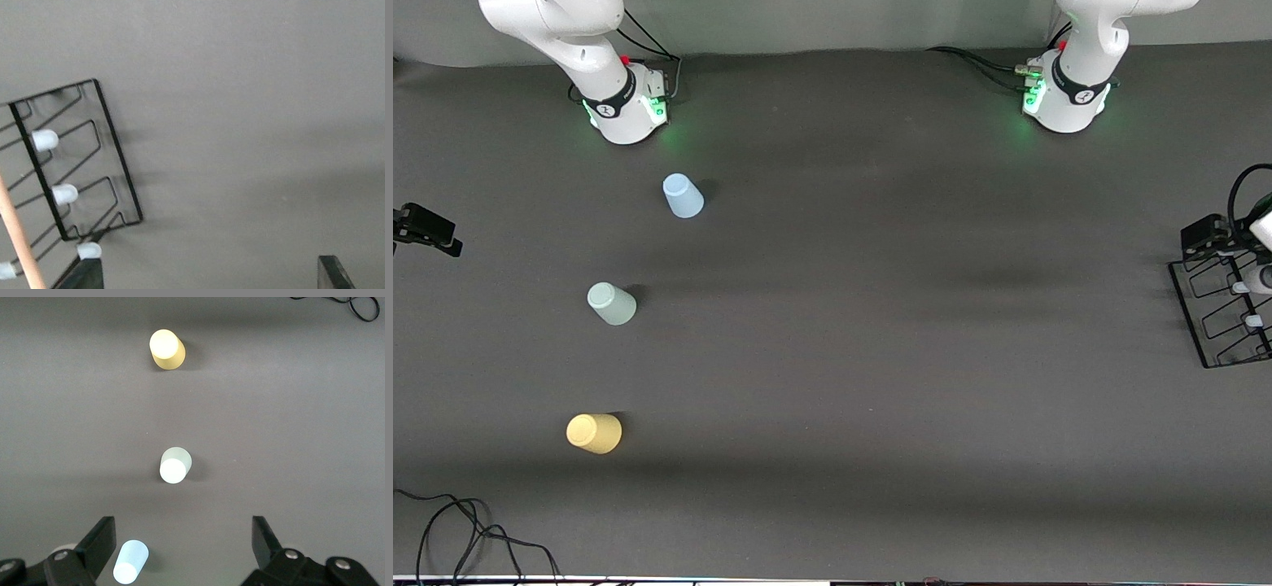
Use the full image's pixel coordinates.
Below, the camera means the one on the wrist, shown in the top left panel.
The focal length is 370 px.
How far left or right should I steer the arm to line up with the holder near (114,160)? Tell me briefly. My estimate is 6.7 in to the left.
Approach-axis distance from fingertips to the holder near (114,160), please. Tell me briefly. It's 15.1 in.
